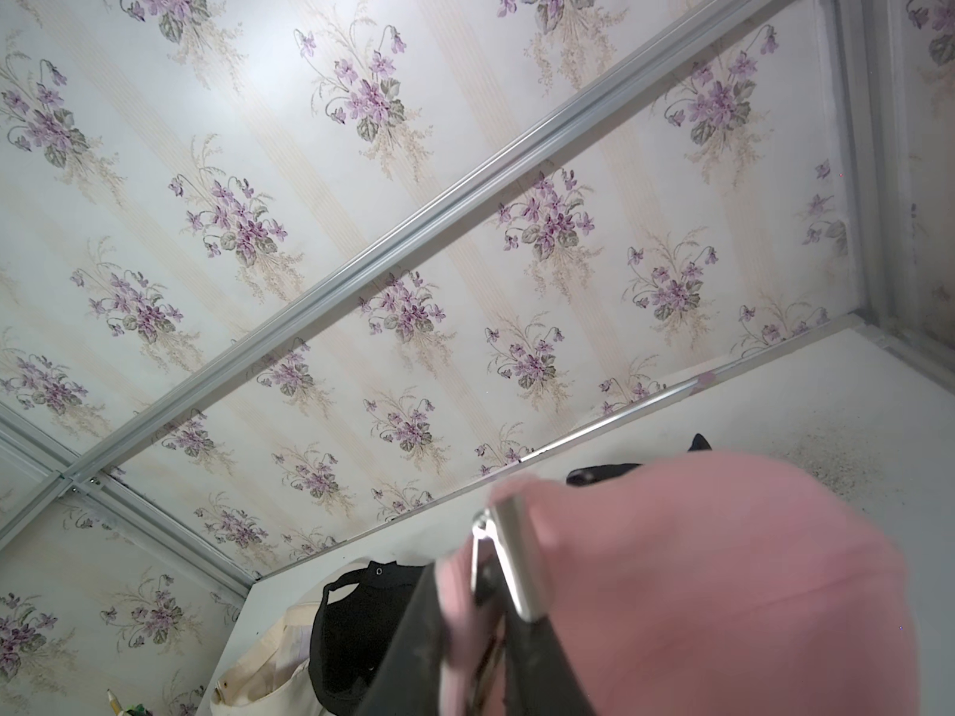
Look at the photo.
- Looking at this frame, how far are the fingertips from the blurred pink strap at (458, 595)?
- about 15 millimeters
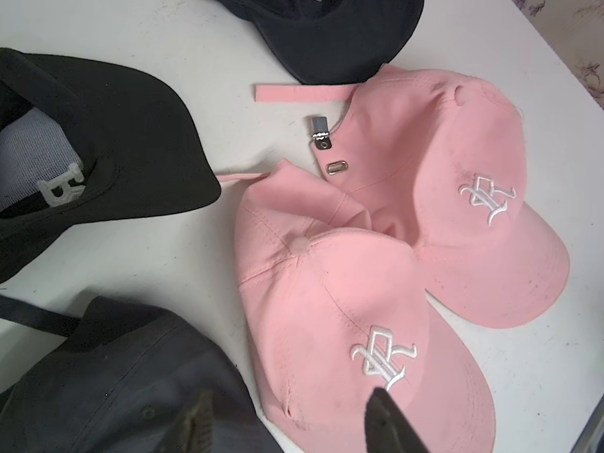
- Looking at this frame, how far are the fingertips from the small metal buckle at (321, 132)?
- about 296 millimeters
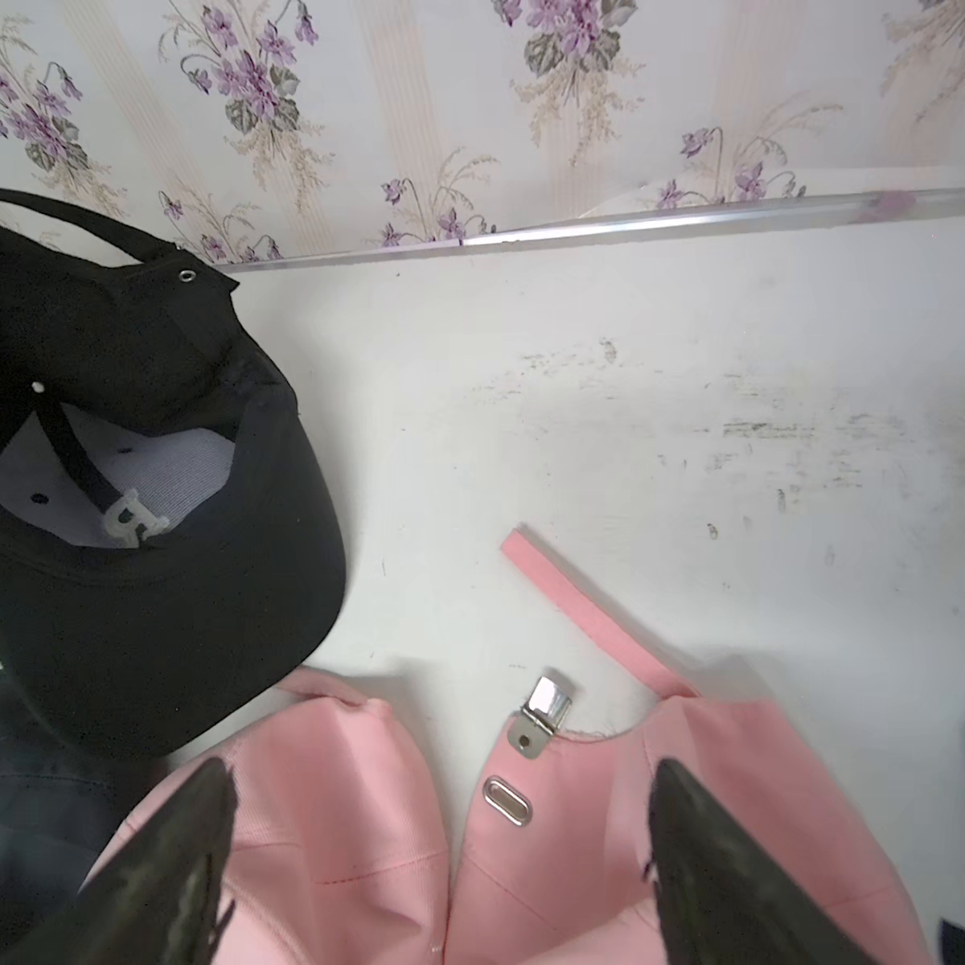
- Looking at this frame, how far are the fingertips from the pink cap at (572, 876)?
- about 185 millimeters
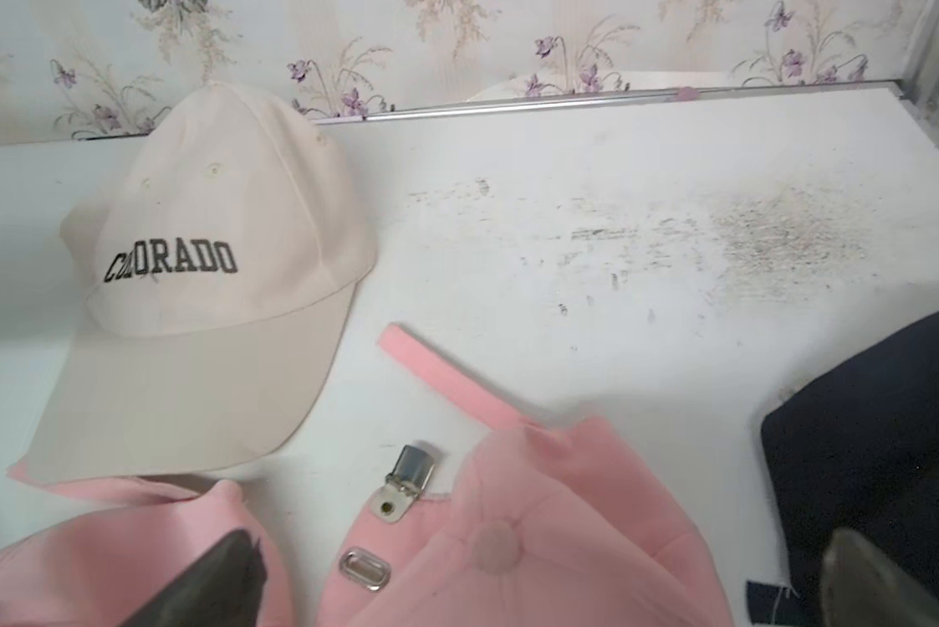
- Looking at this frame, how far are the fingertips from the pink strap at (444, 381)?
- about 231 millimeters
